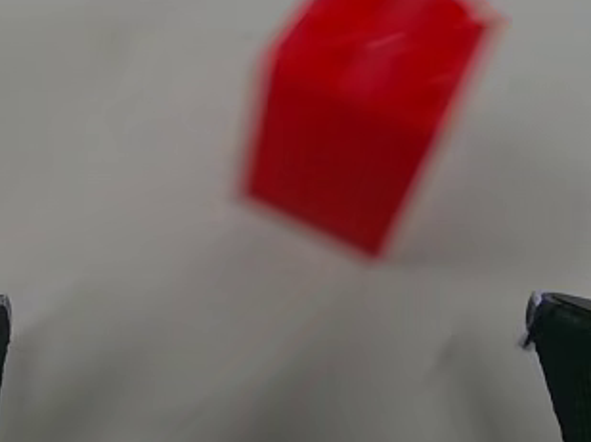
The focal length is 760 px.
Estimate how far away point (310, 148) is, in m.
0.12
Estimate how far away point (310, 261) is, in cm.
13.6
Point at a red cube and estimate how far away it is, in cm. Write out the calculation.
Location: (366, 71)
Edges: (271, 51), (438, 135)
Size in pixels = √((438 - 271)² + (135 - 51)²) = 187 px
Actual size ≈ 2.8 cm
Depth = focal length × actual size / size in pixels = 760 × 2.8 / 187 = 11.4 cm
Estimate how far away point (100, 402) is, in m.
0.12
